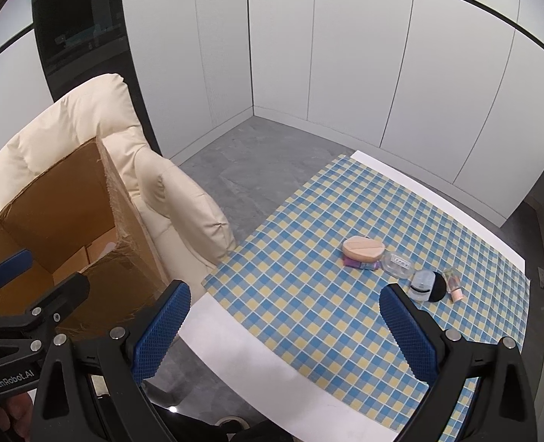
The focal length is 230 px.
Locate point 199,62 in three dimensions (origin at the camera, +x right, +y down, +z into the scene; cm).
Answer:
(-38.6, -81.7, 97.1)

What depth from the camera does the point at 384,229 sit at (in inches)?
15.47

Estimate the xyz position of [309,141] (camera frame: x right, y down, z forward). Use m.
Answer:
(0.223, -0.478, 1.340)

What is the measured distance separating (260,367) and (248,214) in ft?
2.615

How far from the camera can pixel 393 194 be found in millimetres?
445

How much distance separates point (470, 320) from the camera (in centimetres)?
26.6

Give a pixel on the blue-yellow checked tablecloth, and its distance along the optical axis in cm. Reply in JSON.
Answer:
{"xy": [302, 301], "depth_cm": 32.2}

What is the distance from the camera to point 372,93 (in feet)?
3.179

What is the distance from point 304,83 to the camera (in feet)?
3.812

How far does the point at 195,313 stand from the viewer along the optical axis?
314 millimetres

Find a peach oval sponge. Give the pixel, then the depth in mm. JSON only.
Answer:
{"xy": [363, 248], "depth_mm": 333}

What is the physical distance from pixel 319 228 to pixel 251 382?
271 mm

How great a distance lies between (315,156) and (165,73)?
0.909 m

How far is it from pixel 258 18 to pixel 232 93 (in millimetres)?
514

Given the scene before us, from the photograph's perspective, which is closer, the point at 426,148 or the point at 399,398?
the point at 399,398

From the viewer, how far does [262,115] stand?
1518mm

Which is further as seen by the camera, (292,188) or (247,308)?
(292,188)

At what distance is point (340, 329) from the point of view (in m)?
0.293
